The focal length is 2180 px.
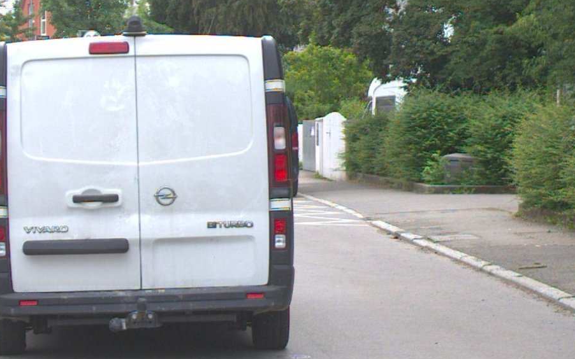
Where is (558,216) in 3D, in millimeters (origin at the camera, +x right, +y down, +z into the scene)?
(3651, 486, 29638)

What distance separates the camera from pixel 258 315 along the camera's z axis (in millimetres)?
12294

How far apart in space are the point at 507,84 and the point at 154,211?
2836 cm

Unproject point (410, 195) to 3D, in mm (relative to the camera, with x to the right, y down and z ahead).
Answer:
(2110, 279, 37447)

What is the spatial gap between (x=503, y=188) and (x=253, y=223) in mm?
25842

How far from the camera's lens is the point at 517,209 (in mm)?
32608

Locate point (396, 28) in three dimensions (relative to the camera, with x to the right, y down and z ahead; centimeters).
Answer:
(212, -292, 4246)

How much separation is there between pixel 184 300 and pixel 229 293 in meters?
0.27

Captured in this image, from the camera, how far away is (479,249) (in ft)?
80.7

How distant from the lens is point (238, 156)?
12393 millimetres

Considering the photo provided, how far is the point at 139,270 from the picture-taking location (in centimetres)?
1223

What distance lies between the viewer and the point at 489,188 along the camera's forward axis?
3797cm

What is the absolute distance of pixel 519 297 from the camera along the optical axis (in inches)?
728

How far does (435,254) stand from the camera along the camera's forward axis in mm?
24199

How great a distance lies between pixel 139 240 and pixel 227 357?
4.51 feet

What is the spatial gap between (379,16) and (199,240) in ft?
104

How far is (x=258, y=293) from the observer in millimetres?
12414
